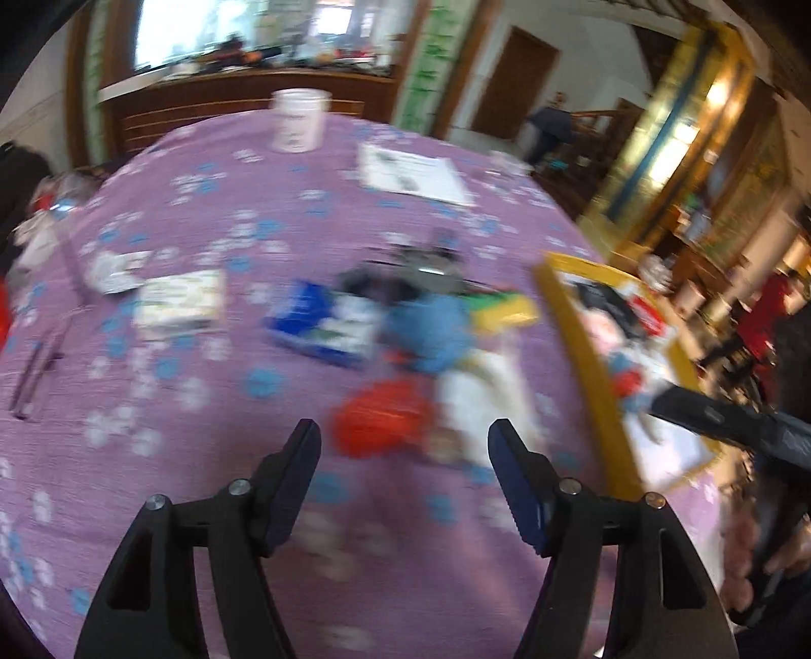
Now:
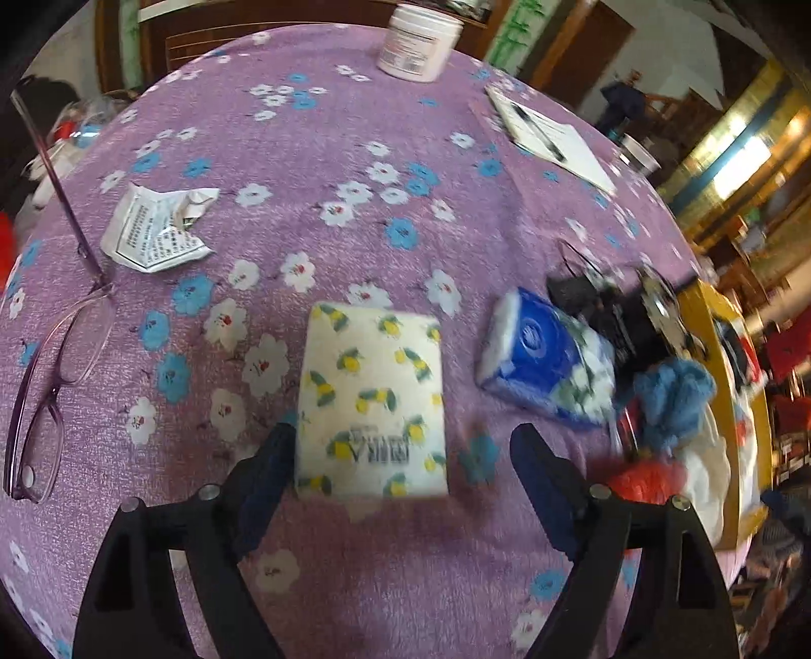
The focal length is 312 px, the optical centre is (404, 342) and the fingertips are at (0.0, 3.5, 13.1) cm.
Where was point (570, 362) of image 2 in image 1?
[322, 315]
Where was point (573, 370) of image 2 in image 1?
[321, 320]
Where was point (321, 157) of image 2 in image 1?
[209, 226]
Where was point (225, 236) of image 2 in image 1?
[149, 276]
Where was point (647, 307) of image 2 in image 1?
[405, 270]
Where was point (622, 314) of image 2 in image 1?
[399, 283]
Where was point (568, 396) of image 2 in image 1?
[314, 336]
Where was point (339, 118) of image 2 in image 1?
[227, 196]
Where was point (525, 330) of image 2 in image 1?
[300, 303]
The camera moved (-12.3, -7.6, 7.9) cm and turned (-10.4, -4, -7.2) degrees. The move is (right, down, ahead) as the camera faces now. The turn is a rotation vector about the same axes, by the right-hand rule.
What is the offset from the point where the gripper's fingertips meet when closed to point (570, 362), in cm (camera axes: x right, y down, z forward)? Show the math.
Same point in image 1: (322, 315)
Lens distortion: too large to triangulate
Depth by eye ~ 14.2 cm
Right of the camera ~ 8.4 cm
Down from the camera ~ 1.0 cm
Offset = (right, down, depth) - fingertips = (8.4, 1.0, 14.2) - (0.0, 3.5, 13.1) = (8.4, -2.5, 1.1) cm
Between the fingers? no
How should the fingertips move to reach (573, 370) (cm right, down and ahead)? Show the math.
Same point in image 1: (321, 320)
Lens distortion: too large to triangulate
Depth by eye ~ 14.1 cm
Right of the camera ~ 8.5 cm
Down from the camera ~ 1.5 cm
Offset = (right, down, depth) - fingertips = (8.5, 1.5, 14.1) - (0.0, 3.5, 13.1) = (8.5, -2.0, 1.0) cm
Between the fingers? no
